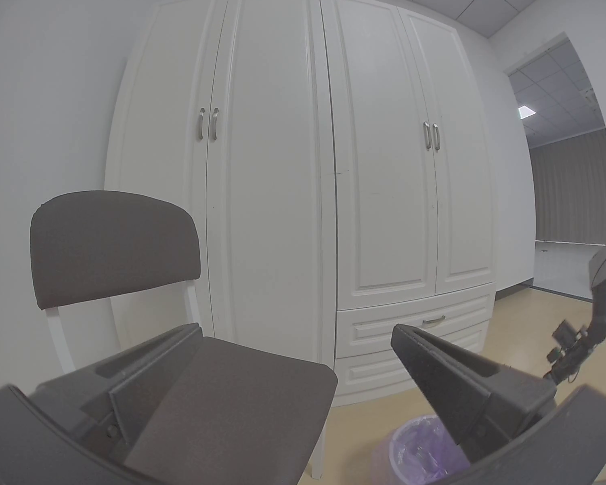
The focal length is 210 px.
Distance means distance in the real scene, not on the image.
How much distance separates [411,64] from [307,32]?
1.452ft

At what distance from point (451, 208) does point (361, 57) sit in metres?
0.677

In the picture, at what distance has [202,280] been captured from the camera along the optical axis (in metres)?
0.607

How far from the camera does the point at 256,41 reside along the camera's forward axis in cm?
54.8

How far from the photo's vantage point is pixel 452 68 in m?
0.652

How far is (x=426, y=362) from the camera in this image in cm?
6.6

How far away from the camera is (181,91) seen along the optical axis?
536mm

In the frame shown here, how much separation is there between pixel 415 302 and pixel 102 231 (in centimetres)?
92.0

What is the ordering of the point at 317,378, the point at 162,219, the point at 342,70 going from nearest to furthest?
1. the point at 317,378
2. the point at 162,219
3. the point at 342,70

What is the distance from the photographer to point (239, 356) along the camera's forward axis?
0.431 meters

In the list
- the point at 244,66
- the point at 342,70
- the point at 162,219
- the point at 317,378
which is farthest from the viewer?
the point at 342,70

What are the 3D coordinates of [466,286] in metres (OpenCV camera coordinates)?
(0.687, 0.194, 0.743)

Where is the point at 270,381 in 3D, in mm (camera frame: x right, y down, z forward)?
(-59, 264, 354)

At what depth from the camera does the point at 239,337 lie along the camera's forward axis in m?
0.641

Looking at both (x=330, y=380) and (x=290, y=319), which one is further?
(x=290, y=319)

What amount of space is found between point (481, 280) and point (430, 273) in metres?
0.321

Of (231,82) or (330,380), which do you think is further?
(231,82)

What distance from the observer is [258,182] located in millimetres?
602

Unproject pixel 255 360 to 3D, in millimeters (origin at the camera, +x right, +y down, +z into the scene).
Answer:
(-102, 259, 422)

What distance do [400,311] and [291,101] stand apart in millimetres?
814

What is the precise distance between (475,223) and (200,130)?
1.096 metres

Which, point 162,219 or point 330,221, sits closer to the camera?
point 162,219

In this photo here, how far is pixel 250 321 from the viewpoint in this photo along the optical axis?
0.640 metres
